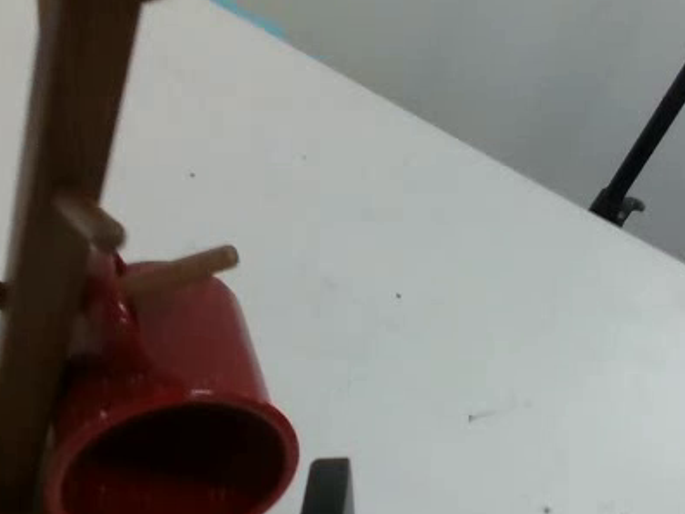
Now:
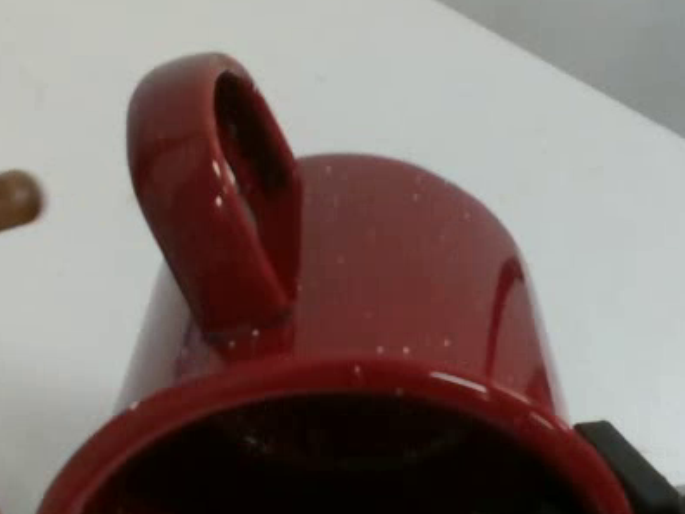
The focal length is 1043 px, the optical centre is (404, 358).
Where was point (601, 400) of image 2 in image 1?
[500, 373]
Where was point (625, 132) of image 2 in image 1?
[519, 190]
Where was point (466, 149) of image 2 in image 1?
[408, 205]
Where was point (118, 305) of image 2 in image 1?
hidden
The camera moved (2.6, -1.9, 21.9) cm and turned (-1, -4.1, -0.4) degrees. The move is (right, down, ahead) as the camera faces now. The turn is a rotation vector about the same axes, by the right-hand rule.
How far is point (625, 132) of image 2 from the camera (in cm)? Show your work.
In image 1: (519, 190)
Lens distortion: small
With the camera's turn undone = (519, 190) rotated by (1, 4.1, 0.4) degrees = (597, 170)
Shift in y = 170 - 132 = 38 px
Pixels from centre = 170 - 358 = -188 px
Depth = (focal length · move down - pixels from centre · move ahead) / shift = (1043 · (-1.9) - (-188) · 21.9) / 38 = (-1981.7 - (-4117.2)) / 38 = 2135.5 / 38 = 56.2 cm
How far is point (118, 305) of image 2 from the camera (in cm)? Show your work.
In image 1: hidden, so can't triangulate
Depth by eye ≈ 37.7 cm
